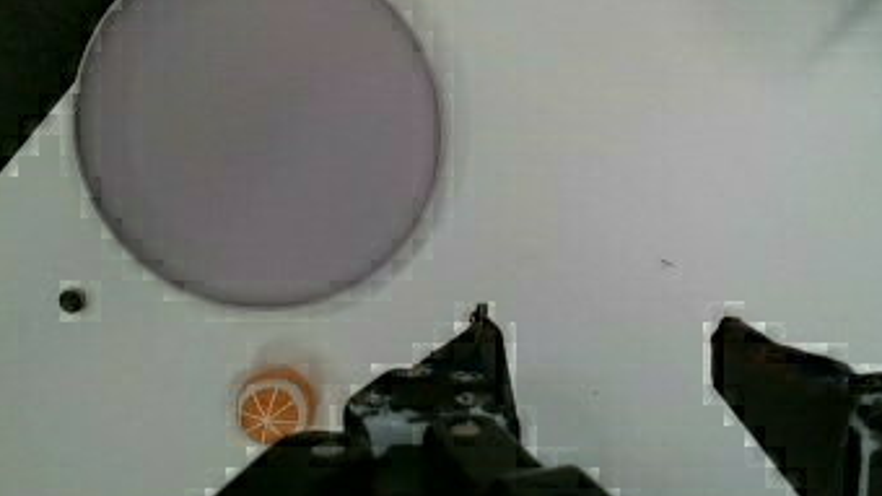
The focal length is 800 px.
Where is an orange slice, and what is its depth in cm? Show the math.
Position in the image: (276, 403)
Endpoints: (240, 419), (309, 389)
Size in the image = √((309 - 240)² + (419 - 389)²) = 75 px
True size ≈ 4.4 cm
Depth = focal length × true size / size in the image = 800 × 4.4 / 75 = 46.9 cm
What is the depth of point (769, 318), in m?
0.486
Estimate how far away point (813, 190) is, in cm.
49.1
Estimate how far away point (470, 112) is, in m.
0.486
